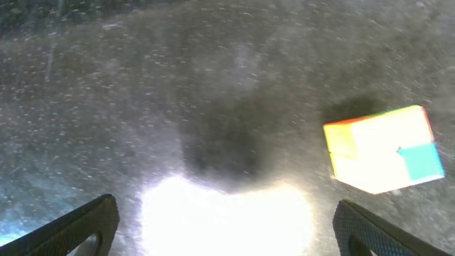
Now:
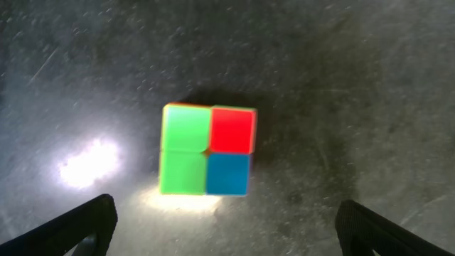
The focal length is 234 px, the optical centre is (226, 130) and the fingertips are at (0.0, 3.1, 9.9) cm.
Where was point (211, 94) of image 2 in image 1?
[350, 107]
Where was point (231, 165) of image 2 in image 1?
[421, 153]
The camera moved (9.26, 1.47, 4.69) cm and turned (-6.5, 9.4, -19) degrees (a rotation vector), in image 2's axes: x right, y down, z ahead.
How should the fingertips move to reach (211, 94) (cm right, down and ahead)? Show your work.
In image 1: (350, 107)
Lens distortion: small
With the camera's turn undone = (350, 107) rotated by (6.5, -9.4, 19) degrees = (311, 116)
Parallax in x = 311 − 211 = 100 px
Pixels from centre = 311 − 226 = 85 px
Depth = (focal length × move right − pixels from centre × move ahead) / parallax = (234 × 9.26 − 85 × 4.69) / 100 = (2166.84 − 398.65) / 100 = 1768.19 / 100 = 17.7 cm
Right of the camera = (x − centre x) × depth / focal length = (211 − 226) × 17.7 / 234 = -1.1 cm
Down from the camera = (y − centre y) × depth / focal length = (94 − 130) × 17.7 / 234 = -2.7 cm
Offset = (right, down, depth) − fingertips = (-1.1, -2.7, 17.7) − (0.0, 3.1, 9.9) = (-1.1, -5.8, 7.8) cm
Would the fingertips close on that exact spot? no
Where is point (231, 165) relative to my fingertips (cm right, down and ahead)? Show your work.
In image 1: (421, 153)
Lens distortion: small
With the camera's turn undone = (421, 153) rotated by (6.5, -9.4, 19) degrees = (350, 175)
Parallax in x = 350 − 231 = 119 px
Pixels from centre = 350 − 226 = 124 px
Depth = (focal length × move right − pixels from centre × move ahead) / parallax = (234 × 9.26 − 124 × 4.69) / 119 = (2166.84 − 581.56) / 119 = 1585.28 / 119 = 13.3 cm
Right of the camera = (x − centre x) × depth / focal length = (231 − 226) × 13.3 / 234 = 0.3 cm
Down from the camera = (y − centre y) × depth / focal length = (165 − 130) × 13.3 / 234 = 2.0 cm
Offset = (right, down, depth) − fingertips = (0.3, 2.0, 13.3) − (0.0, 3.1, 9.9) = (0.3, -1.1, 3.4) cm
Would the fingertips close on that exact spot? no
